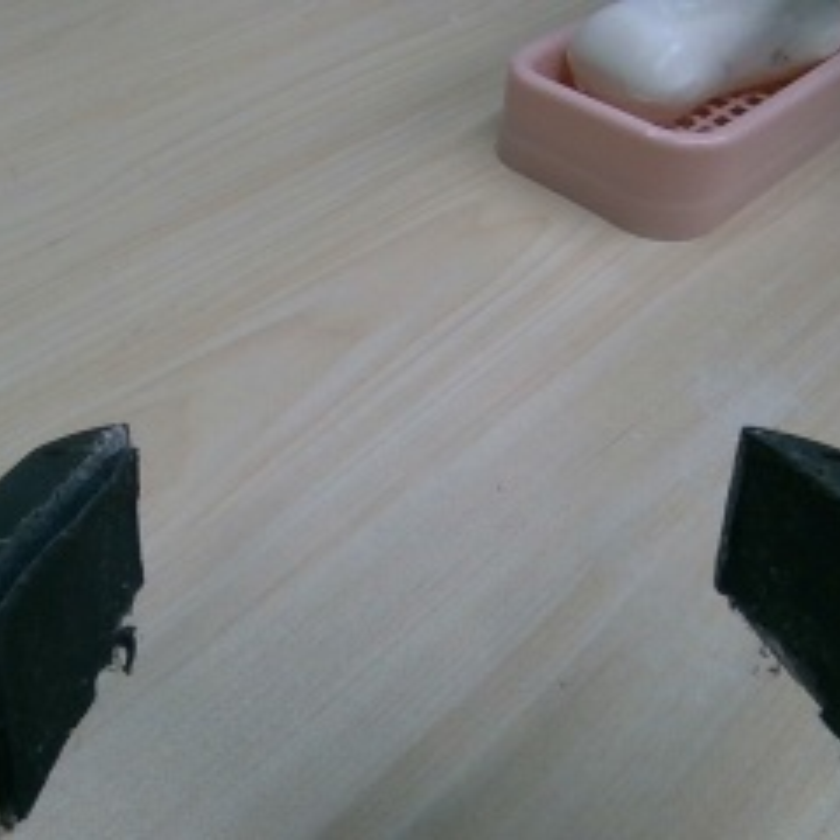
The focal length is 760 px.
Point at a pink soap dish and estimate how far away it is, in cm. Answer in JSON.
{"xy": [666, 180], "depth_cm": 23.3}
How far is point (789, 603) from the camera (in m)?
0.085
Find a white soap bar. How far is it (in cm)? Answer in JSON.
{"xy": [659, 54], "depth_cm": 23.6}
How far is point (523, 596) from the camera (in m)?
0.172
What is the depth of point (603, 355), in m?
0.217
